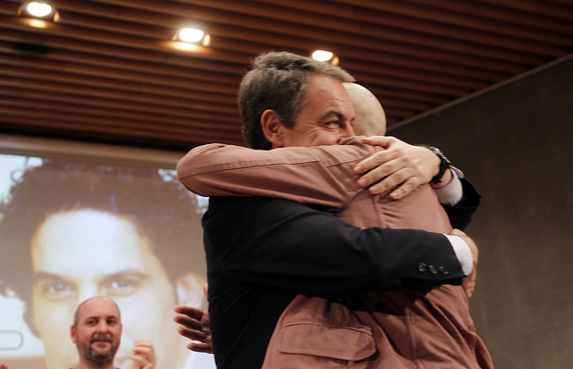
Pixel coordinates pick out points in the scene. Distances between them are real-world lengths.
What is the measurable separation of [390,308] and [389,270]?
13cm

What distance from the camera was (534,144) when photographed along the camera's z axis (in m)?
5.41

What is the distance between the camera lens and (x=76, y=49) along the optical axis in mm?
4914

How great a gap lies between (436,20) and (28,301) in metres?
4.26

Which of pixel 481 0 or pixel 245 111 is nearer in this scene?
pixel 245 111

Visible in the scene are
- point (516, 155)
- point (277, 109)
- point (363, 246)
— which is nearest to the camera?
point (363, 246)

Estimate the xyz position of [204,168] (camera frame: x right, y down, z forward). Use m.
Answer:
(-0.17, -0.03, 1.35)

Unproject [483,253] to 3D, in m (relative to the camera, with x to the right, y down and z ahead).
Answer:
(1.74, 0.61, 5.66)

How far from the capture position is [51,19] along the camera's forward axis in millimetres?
4633

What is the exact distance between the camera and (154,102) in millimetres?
5688

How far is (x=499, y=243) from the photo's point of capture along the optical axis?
5523 mm

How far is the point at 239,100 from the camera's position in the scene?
176cm

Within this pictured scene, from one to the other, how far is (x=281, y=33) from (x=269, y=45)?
139 mm

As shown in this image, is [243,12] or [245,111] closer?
[245,111]

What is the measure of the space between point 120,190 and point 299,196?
5.36 m

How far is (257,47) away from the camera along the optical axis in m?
5.07

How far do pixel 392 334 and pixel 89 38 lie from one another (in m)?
4.19

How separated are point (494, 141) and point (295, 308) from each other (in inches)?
191

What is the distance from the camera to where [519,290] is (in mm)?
5277

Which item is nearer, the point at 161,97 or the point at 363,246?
the point at 363,246

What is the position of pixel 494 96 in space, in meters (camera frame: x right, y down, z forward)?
(1.87, -0.79, 5.73)

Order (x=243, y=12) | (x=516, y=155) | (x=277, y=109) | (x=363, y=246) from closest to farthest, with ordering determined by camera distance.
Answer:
1. (x=363, y=246)
2. (x=277, y=109)
3. (x=243, y=12)
4. (x=516, y=155)

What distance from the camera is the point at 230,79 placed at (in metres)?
5.44
